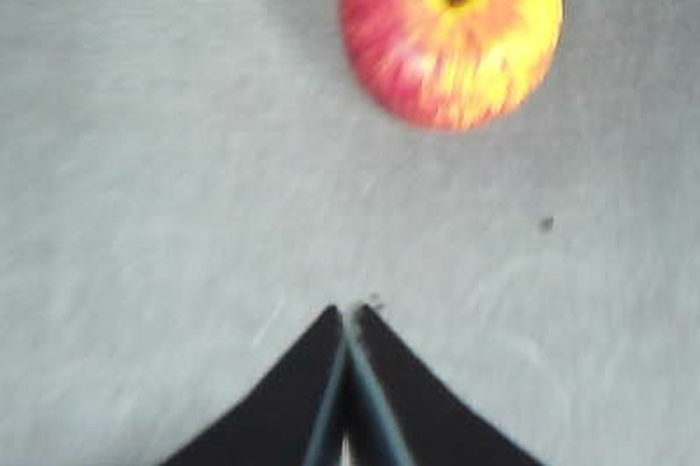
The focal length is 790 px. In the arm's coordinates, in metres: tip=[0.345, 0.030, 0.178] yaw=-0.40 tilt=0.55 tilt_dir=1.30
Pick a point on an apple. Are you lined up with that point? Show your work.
Apple: pixel (452, 14)
Going straight down, the gripper lands at: (381, 315)
Error right in the picture: about 0.023 m
Error up in the picture: about 0.091 m
Picture right, in the arm's axes = (cos(yaw), sin(yaw)) = (cos(-0.40), sin(-0.40)) = (0.921, -0.389)
Picture up, in the arm's axes = (-sin(yaw), cos(yaw)) = (0.389, 0.921)
Move = error right * picture right + error up * picture up = 0.023 * (0.921, -0.389) + 0.091 * (0.389, 0.921) = (0.057, 0.075) m
Target = tip + move = (0.345, 0.030) + (0.057, 0.075) = (0.402, 0.105) m
Length of the move = sqrt(0.057^2 + 0.075^2) = 0.094 m
Lined up (within 0.02 m)? 0.094 >= 0.02, so no
